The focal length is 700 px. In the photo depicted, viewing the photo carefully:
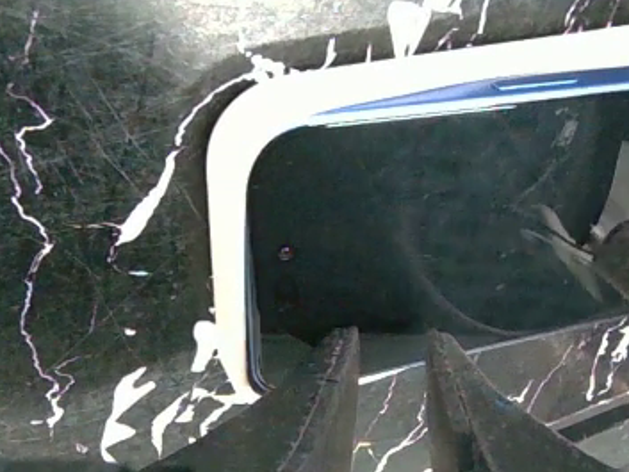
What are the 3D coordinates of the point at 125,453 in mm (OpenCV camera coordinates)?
(-42, 48, 159)

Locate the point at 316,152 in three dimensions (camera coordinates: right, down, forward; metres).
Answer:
(0.001, -0.014, 0.116)

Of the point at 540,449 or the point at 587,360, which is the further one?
the point at 587,360

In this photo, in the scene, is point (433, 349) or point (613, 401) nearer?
point (433, 349)

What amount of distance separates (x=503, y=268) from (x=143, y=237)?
0.08 metres

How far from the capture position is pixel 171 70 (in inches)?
4.42

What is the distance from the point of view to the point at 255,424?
9.2 cm

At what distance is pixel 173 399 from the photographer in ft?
0.51

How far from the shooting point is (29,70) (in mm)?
103

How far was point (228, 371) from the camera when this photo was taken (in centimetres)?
15.4

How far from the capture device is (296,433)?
0.292 ft

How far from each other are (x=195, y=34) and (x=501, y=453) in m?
0.08

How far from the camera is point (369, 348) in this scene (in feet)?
0.50

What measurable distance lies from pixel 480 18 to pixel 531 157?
2.8 cm

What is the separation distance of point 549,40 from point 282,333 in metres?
0.08

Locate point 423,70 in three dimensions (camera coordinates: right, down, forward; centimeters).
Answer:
(2.0, -3.0, 12.7)

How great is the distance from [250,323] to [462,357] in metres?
0.04

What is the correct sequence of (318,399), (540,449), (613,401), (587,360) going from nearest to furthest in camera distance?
(540,449)
(318,399)
(587,360)
(613,401)

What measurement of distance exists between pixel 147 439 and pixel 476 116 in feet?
0.33

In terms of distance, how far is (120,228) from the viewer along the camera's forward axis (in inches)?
4.91

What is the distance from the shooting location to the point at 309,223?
0.12m

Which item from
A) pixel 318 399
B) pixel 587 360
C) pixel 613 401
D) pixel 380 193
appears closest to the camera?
pixel 318 399

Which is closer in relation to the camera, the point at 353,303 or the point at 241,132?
the point at 241,132
